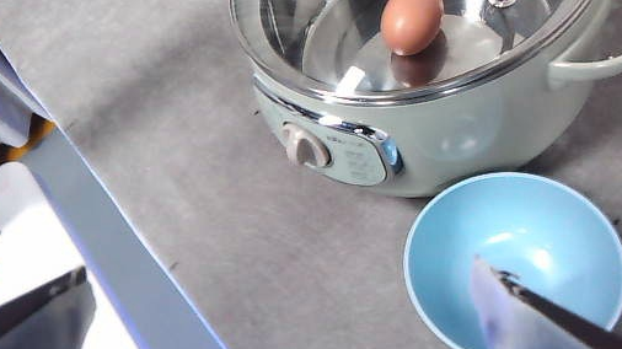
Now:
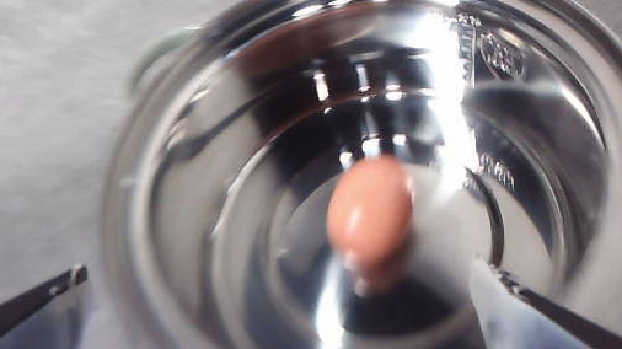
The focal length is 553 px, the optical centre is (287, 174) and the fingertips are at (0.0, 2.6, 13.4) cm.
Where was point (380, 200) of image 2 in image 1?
[419, 6]
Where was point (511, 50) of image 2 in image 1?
out of view
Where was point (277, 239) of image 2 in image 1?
[345, 54]
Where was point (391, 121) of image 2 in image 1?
out of view
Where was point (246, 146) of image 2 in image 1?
out of view
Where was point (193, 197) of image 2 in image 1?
[295, 9]
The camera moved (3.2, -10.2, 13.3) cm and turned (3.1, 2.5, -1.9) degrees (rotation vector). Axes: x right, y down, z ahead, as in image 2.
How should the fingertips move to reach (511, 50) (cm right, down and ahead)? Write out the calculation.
Match in image 1: out of view, so can't triangulate
Depth by eye ≈ 26.4 cm
Right of the camera ≈ 10.6 cm
Down from the camera ≈ -5.8 cm
From the fingertips = (right, down, depth) - fingertips = (10.6, -5.8, 26.4) - (0.0, 2.6, 13.4) = (10.6, -8.4, 13.0) cm
Is that point where the fingertips would close? no
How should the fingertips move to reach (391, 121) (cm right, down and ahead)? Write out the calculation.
Match in image 1: out of view, so can't triangulate
Depth by eye ≈ 33.1 cm
Right of the camera = (x - centre x) × depth / focal length = (391 - 287) × 33.1 / 553 = 6.2 cm
Down from the camera = (y - centre y) × depth / focal length = (121 - 174) × 33.1 / 553 = -3.2 cm
From the fingertips = (right, down, depth) - fingertips = (6.2, -3.2, 33.1) - (0.0, 2.6, 13.4) = (6.2, -5.8, 19.7) cm
Is that point where the fingertips would close? no
